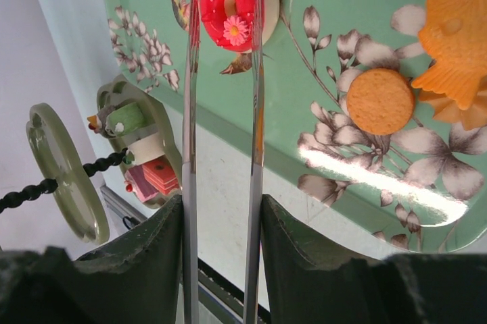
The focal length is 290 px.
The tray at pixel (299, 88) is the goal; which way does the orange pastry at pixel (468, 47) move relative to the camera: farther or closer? farther
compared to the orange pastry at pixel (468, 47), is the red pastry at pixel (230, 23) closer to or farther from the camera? farther
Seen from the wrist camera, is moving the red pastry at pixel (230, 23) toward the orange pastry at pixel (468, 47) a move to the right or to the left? right
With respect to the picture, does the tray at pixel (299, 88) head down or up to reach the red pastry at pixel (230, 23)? up
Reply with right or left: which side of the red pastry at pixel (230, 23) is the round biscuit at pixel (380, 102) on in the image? right
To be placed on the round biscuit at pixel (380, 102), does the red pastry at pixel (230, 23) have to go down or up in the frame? down
